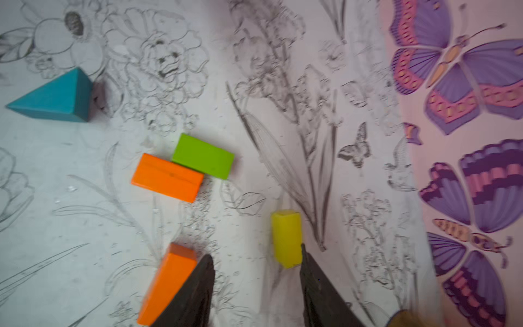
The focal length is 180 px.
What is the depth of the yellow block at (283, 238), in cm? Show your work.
Actual size ≈ 3.8 cm
Endpoints: (272, 240), (302, 237)
Apparent size = sqrt((302 - 272)^2 + (240 - 237)^2) = 30 px
Depth = focal length * actual size / apparent size = 180 * 3.8 / 30 = 22.8 cm
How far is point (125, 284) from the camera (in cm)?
18.6
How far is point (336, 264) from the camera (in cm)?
29.6
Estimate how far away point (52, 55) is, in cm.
17.6
